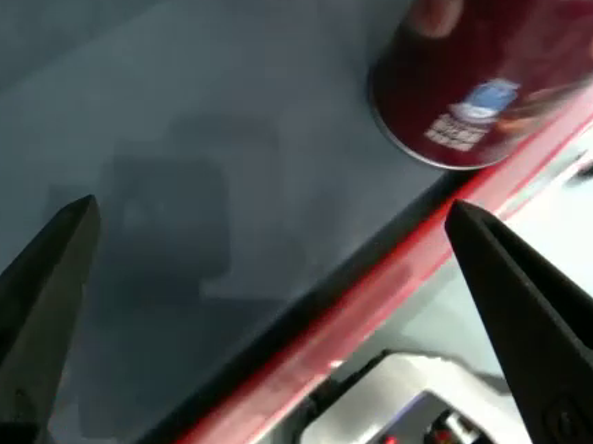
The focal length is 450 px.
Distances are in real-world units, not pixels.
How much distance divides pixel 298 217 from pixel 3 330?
107 millimetres

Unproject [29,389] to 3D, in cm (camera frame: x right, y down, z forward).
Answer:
(-4.9, 3.1, 7.6)

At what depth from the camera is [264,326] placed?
15.1cm

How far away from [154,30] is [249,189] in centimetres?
8.2

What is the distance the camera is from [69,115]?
0.539 feet

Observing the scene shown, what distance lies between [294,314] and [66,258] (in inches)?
3.23

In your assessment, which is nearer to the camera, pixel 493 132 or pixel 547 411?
pixel 547 411

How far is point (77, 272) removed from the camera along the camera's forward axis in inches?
4.06

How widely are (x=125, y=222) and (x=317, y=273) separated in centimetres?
7.1

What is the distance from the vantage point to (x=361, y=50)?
0.196 meters

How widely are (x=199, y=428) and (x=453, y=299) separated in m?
1.147

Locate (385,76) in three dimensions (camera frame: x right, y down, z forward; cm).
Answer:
(3.2, -5.5, 17.5)

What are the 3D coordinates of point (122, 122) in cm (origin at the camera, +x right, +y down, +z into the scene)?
(-6.7, -3.8, 16.7)

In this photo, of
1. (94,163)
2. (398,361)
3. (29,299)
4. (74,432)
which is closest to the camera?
(29,299)

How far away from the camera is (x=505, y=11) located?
0.401 feet

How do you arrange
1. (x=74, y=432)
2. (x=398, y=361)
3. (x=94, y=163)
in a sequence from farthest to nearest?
(x=398, y=361), (x=94, y=163), (x=74, y=432)

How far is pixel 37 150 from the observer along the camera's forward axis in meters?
0.157

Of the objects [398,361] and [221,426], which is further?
[398,361]

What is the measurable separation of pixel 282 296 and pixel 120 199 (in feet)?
0.224

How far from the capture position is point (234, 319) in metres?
0.150

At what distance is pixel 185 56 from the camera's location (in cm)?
18.1

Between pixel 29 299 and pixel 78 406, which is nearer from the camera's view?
pixel 29 299

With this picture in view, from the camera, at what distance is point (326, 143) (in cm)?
17.8
